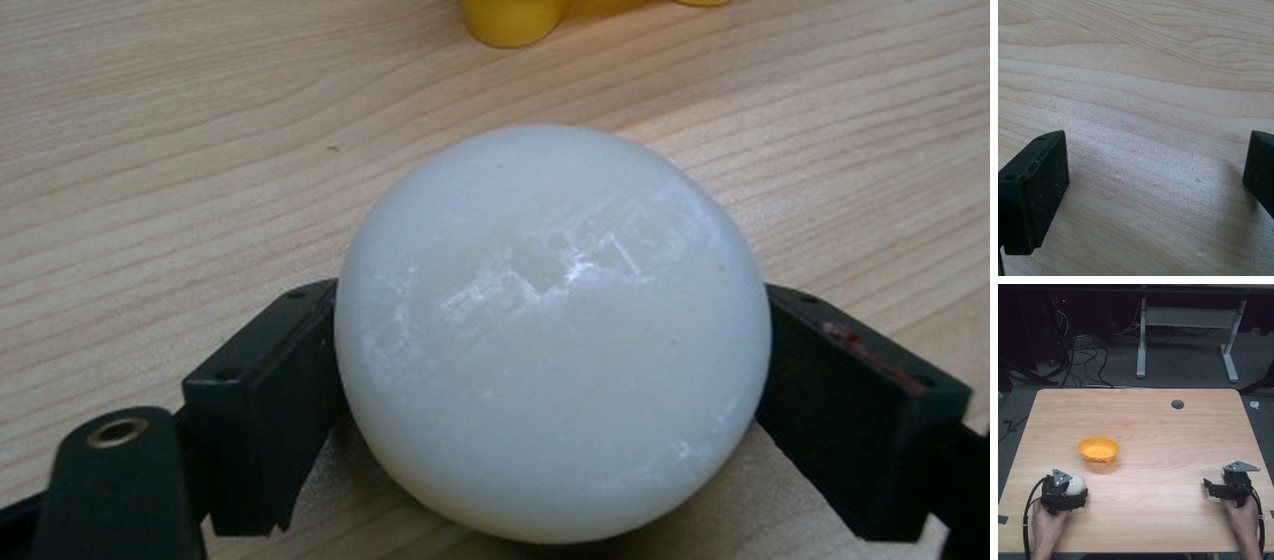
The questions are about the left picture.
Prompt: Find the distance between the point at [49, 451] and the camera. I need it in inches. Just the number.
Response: 3.9

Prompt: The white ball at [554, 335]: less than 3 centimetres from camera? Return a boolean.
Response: False

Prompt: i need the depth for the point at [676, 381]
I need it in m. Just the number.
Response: 0.068

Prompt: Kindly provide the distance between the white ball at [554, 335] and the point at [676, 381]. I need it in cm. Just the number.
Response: 1.7

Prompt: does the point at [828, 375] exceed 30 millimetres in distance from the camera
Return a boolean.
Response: True

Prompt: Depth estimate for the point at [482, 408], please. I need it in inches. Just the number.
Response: 2.6

